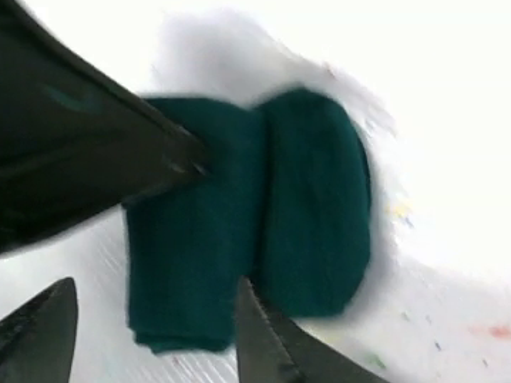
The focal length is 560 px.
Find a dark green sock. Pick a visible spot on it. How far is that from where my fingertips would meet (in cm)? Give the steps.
Where the fingertips would meet: pixel (153, 296), depth: about 14.9 cm
Dark green sock: pixel (315, 242), depth: about 19.2 cm
Ahead = object depth - fingertip depth = 19.2 - 14.9 = 4.3 cm
Right of the fingertips: about 5.4 cm
Down from the fingertips: about -1.3 cm
Distance = sqrt(ahead^2 + right^2 + down^2) = sqrt(4.3^2 + 5.4^2 + (-1.3)^2) = 7.0 cm
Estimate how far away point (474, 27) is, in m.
0.182
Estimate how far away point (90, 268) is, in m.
0.260
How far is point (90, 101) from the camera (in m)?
0.169
